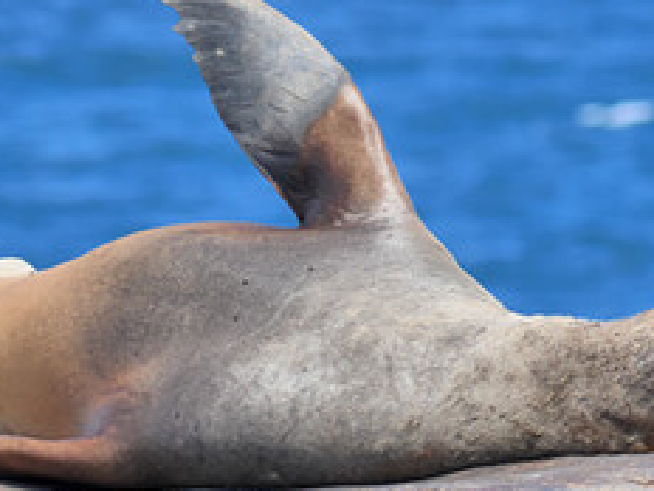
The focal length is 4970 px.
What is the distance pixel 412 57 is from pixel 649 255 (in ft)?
75.8

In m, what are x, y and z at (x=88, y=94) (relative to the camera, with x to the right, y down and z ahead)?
(-3.39, -2.14, 70.76)

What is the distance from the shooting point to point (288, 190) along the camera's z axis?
52.3 feet

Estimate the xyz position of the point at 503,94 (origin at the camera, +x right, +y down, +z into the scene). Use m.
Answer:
(2.49, -2.13, 70.37)

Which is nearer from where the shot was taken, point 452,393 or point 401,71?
point 452,393

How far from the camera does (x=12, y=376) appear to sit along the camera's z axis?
614 inches

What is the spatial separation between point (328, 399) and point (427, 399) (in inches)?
12.2

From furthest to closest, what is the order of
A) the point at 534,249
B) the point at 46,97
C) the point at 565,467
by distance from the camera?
the point at 46,97, the point at 534,249, the point at 565,467

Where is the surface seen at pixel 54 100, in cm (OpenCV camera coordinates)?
(-383, -204, 7002)

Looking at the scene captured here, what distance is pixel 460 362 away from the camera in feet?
46.2

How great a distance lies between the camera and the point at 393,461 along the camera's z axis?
1412 centimetres

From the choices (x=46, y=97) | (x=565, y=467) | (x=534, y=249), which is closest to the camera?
(x=565, y=467)

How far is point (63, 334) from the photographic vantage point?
50.6 feet

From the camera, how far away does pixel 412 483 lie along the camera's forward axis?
13923 millimetres

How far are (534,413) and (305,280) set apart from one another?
1.33 m

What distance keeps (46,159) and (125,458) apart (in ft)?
160

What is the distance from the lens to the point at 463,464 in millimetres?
14155

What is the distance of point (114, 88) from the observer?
7126cm

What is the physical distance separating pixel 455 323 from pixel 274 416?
1.96 feet

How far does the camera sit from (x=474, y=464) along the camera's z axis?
1416 cm

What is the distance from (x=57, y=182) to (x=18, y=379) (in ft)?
147

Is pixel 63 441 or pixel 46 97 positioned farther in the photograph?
pixel 46 97

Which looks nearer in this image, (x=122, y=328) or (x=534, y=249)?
(x=122, y=328)
